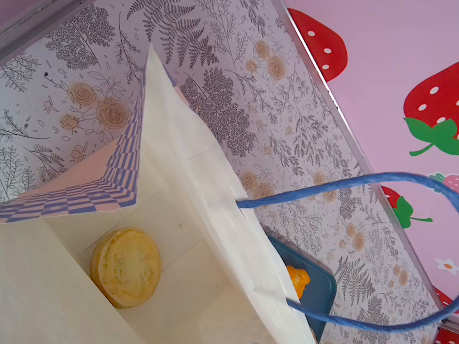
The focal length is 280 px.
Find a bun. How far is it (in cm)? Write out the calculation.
Pixel: (125, 267)
Endpoints: (103, 237), (152, 295)
Span in the image = √((152 - 103)² + (295 - 237)²) = 76 px
Physical span ≈ 9.2 cm
Depth = focal length × physical span / span in the image = 280 × 9.2 / 76 = 33.9 cm
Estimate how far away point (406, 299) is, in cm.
72.0
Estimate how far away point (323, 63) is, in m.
0.560
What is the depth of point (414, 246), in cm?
74.2
